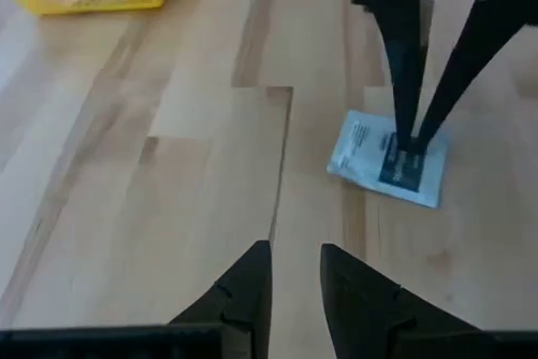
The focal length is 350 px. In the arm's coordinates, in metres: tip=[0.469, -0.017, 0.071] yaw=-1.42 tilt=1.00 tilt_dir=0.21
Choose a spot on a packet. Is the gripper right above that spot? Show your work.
Packet: at (372, 161)
Going straight down, the gripper lands at: (301, 312)
Offset right in the image ≈ 0.042 m
Offset up in the image ≈ 0.077 m
Image right, in the arm's axes = (cos(yaw), sin(yaw)) = (cos(-1.42), sin(-1.42)) = (0.150, -0.989)
Image up, in the arm's axes = (-sin(yaw), cos(yaw)) = (0.989, 0.150)
Move = offset right × image right + offset up × image up = 0.042 × (0.150, -0.989) + 0.077 × (0.989, 0.150) = (0.082, -0.030) m
Goal = tip + move = (0.469, -0.017) + (0.082, -0.030) = (0.551, -0.047) m
Distance to move = √(0.082² + (-0.030)²) = 0.087 m
Lined up (within 0.02 m)? 0.087 ≥ 0.02, so no
